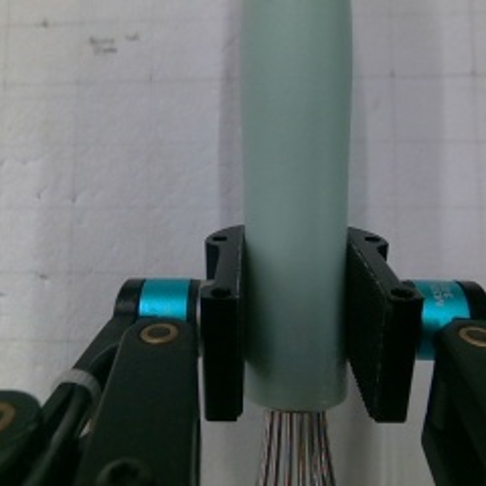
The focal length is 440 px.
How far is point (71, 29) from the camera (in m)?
0.137
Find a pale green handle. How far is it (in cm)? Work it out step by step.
Position in the image: (294, 84)
Opposite edges: (246, 205), (345, 205)
Size in the image = 345 − 246 = 99 px
Physical size ≈ 2.0 cm
Distance from the camera = focal length × physical size ÷ size in the image = 440 × 2.0 ÷ 99 = 8.9 cm
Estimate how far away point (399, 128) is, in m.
0.128
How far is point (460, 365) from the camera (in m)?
0.061
